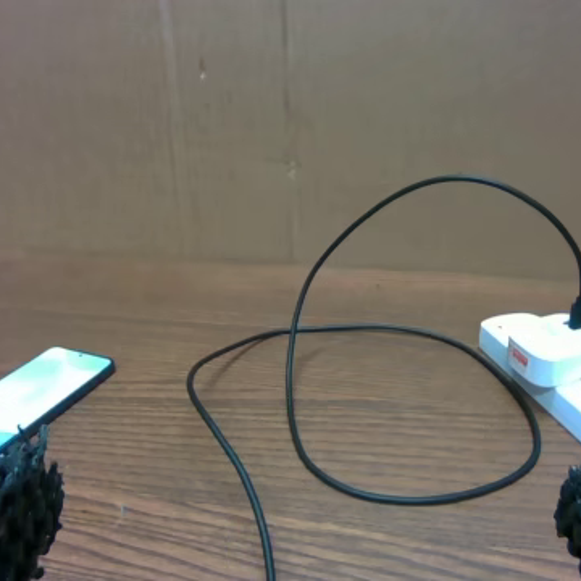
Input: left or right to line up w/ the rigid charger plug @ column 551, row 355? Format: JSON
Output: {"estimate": "right"}
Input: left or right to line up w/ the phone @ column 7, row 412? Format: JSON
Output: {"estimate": "left"}
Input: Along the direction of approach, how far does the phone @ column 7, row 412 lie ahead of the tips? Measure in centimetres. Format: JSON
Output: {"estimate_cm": 24.4}
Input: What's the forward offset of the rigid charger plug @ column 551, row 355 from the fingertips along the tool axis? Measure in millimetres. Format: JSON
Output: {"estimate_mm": 242}
